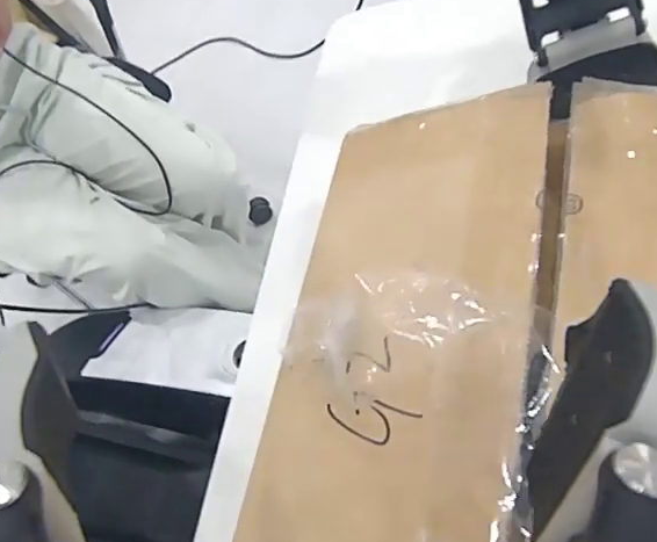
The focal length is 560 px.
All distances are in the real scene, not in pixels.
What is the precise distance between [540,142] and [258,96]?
143.3 centimetres

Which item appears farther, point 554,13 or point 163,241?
point 163,241

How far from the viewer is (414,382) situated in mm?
230

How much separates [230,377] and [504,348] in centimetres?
58.7

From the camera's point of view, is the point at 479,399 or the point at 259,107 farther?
the point at 259,107

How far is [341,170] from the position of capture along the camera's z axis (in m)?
0.312

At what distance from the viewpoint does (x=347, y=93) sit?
593 mm

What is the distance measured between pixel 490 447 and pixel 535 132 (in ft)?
0.478

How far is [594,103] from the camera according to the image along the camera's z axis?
0.251 m

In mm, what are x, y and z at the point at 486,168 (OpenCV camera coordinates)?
(72, -48, 263)

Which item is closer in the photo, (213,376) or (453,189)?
(453,189)

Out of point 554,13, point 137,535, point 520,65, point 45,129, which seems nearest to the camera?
point 554,13

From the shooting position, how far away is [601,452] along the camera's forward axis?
0.260 ft

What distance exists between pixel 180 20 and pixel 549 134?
1.979 metres

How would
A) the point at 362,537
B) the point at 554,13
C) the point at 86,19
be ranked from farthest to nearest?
the point at 86,19, the point at 554,13, the point at 362,537

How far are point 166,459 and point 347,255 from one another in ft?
2.026

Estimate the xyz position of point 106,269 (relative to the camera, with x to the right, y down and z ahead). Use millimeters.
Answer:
(-317, 0, 768)

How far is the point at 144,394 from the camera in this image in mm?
807

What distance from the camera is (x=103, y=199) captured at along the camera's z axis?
831 millimetres

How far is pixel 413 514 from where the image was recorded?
0.672 ft

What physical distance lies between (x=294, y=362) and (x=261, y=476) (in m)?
0.054

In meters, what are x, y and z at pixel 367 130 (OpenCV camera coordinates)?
(0.019, -0.079, 0.317)

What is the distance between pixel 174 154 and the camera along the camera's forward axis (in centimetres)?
86.3
